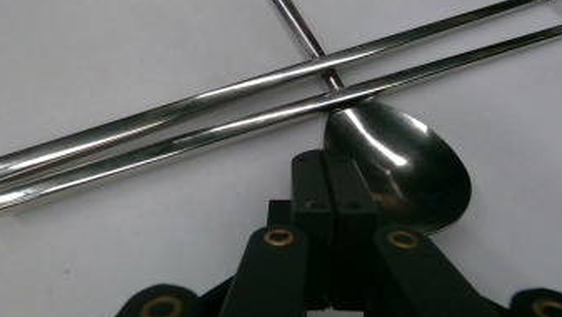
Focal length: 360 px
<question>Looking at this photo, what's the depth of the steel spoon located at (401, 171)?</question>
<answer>It's 89mm away.</answer>
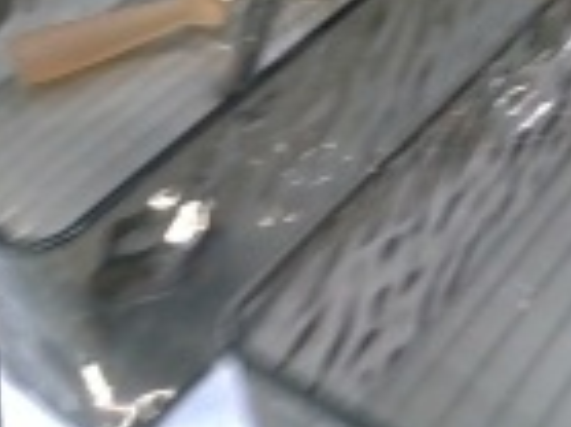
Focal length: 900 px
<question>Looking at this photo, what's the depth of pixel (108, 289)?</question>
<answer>It's 185mm away.</answer>
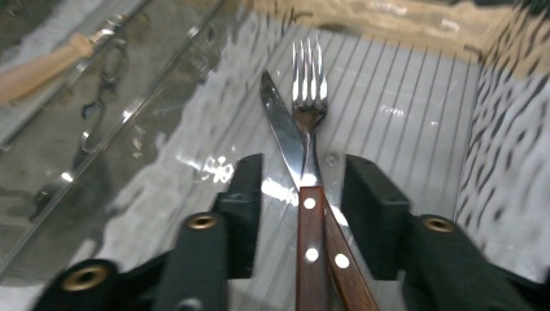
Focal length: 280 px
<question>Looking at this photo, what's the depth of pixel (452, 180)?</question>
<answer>It's 165mm away.</answer>
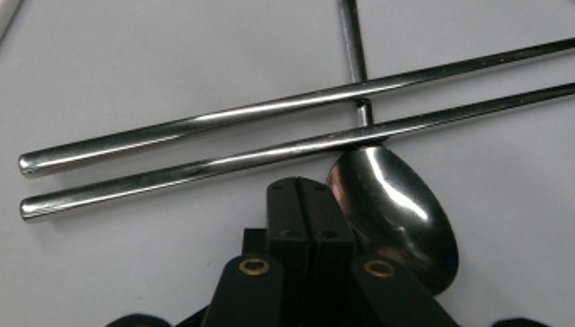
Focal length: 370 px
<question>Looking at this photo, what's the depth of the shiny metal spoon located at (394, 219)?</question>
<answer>It's 85mm away.</answer>
